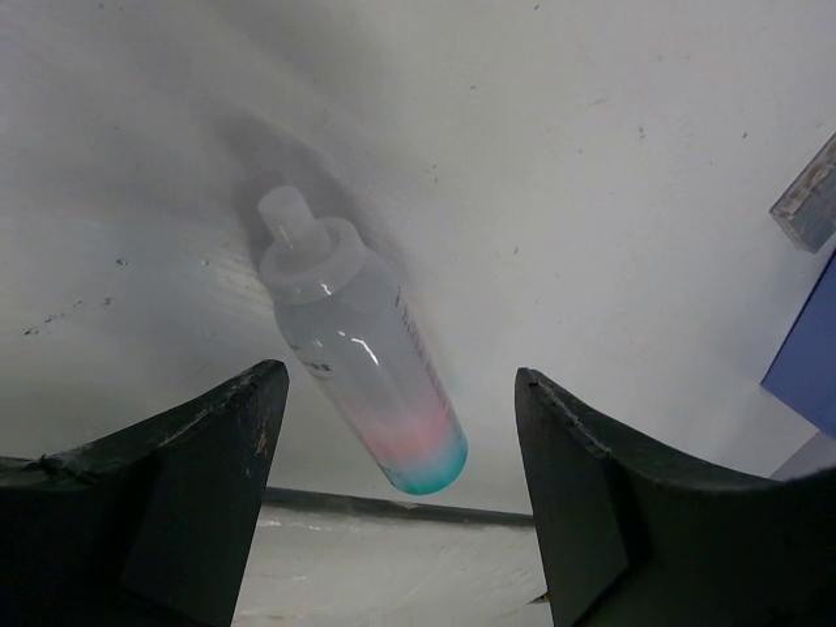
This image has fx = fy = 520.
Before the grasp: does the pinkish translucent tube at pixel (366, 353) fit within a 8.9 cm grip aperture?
yes

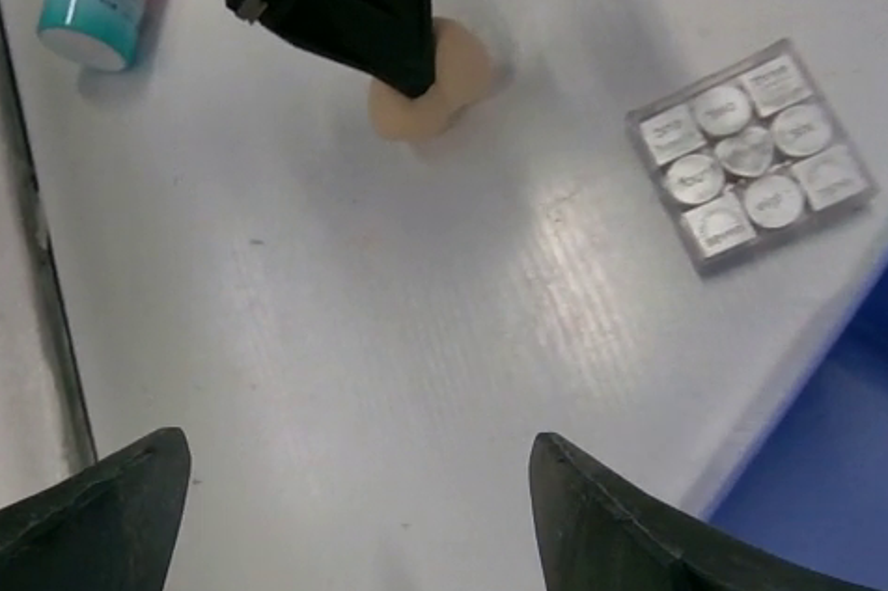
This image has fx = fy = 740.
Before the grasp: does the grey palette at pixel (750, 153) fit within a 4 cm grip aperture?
no

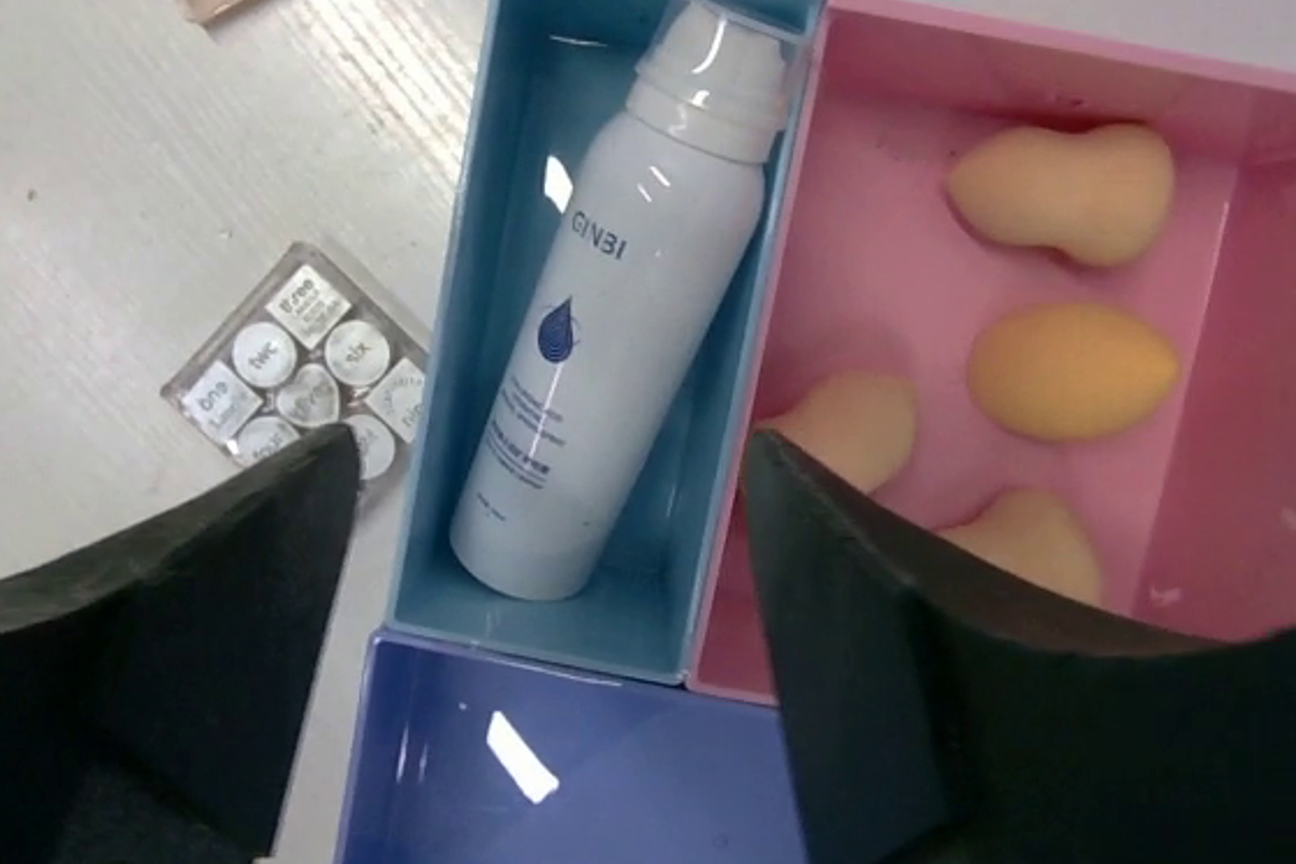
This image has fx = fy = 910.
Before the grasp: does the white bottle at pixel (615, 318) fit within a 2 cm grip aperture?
no

